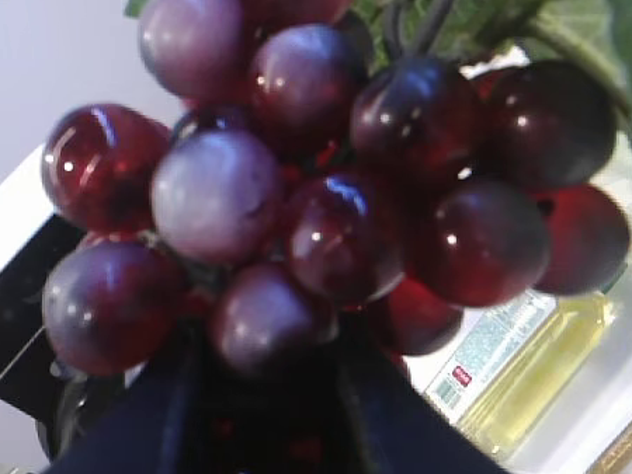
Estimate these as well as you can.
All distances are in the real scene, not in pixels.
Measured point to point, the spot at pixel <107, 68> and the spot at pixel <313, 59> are 39.6 inches apart.
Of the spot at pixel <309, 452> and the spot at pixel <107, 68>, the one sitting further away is the spot at pixel <107, 68>.
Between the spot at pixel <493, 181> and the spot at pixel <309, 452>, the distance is 1.9 inches.
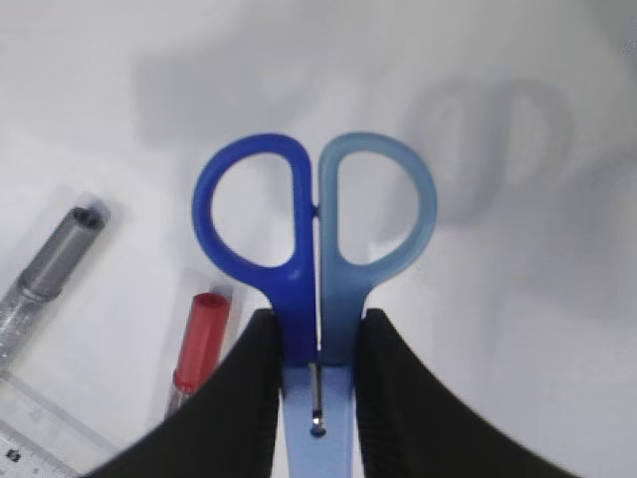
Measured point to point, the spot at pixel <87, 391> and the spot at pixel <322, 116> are 5.2 inches apart.
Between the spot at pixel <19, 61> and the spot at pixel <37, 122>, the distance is 0.7 inches.
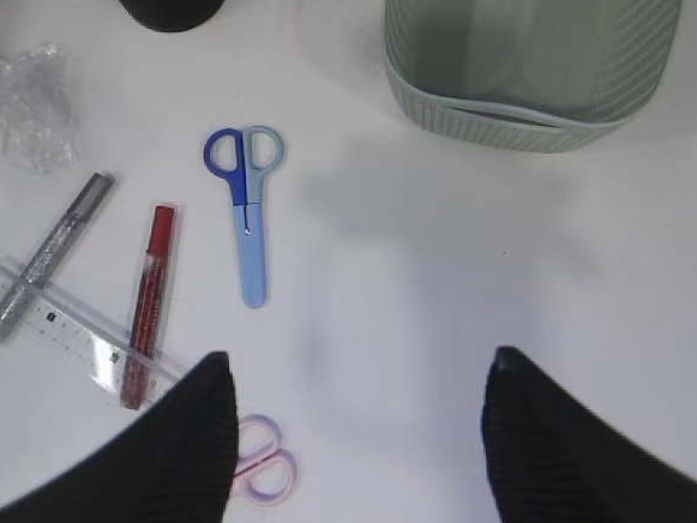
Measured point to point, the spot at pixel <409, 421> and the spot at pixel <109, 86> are 12.1 inches apart.
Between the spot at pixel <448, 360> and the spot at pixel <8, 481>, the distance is 11.4 inches.
